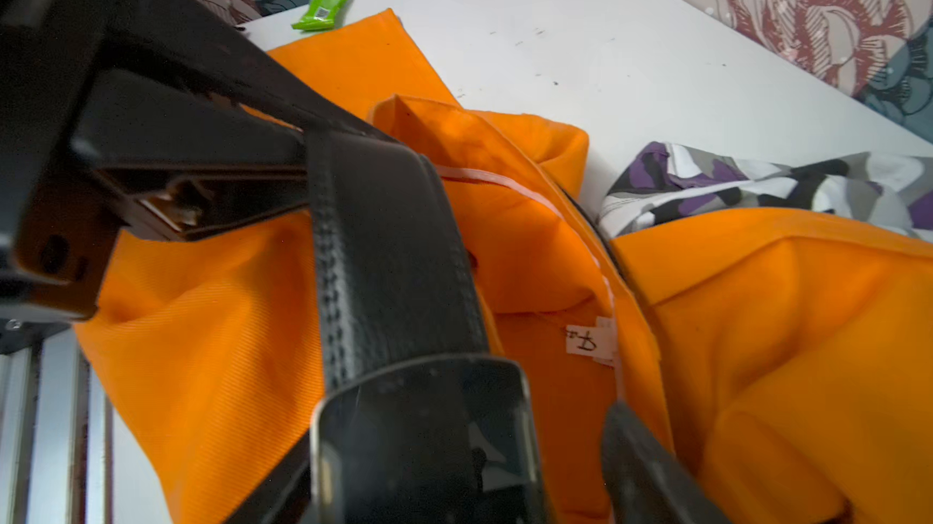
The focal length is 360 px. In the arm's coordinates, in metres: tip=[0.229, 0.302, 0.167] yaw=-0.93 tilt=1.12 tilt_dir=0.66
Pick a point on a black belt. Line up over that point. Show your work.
Black belt: pixel (388, 259)
Spot straight below the gripper: (480, 420)
Offset right in the image ≈ -0.020 m
Offset up in the image ≈ 0.024 m
Image right, in the arm's axes = (cos(yaw), sin(yaw)) = (cos(-0.93), sin(-0.93)) = (0.598, -0.802)
Image up, in the arm's axes = (-sin(yaw), cos(yaw)) = (0.802, 0.598)
Move = offset right × image right + offset up × image up = -0.020 × (0.598, -0.802) + 0.024 × (0.802, 0.598) = (0.007, 0.030) m
Target = tip + move = (0.229, 0.302) + (0.007, 0.030) = (0.236, 0.332) m
Length of the move = √(0.007² + 0.030²) = 0.031 m
Already lined up (within 0.02 m)? 0.031 ≥ 0.02, so no
